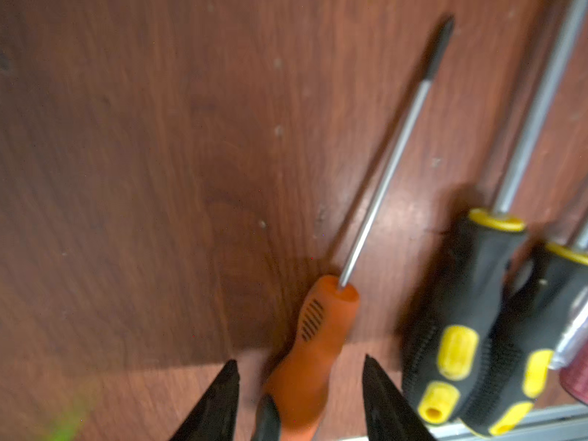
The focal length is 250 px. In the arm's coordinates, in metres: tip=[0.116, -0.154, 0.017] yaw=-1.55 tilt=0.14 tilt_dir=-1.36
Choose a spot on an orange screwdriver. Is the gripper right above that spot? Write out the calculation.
Orange screwdriver: at (318, 336)
Where the gripper would land: (304, 363)
Gap right in the picture ≈ 0.004 m
Gap up in the picture ≈ 0.017 m
Picture right, in the arm's axes = (cos(yaw), sin(yaw)) = (cos(-1.55), sin(-1.55)) = (0.021, -1.000)
Picture up, in the arm's axes = (-sin(yaw), cos(yaw)) = (1.000, 0.021)
Move = gap right * picture right + gap up * picture up = 0.004 * (0.021, -1.000) + 0.017 * (1.000, 0.021) = (0.017, -0.004) m
Target = tip + move = (0.116, -0.154) + (0.017, -0.004) = (0.133, -0.158) m
Length of the move = sqrt(0.017^2 + (-0.004)^2) = 0.017 m
Lined up (within 0.02 m)? 0.017 < 0.02, so yes
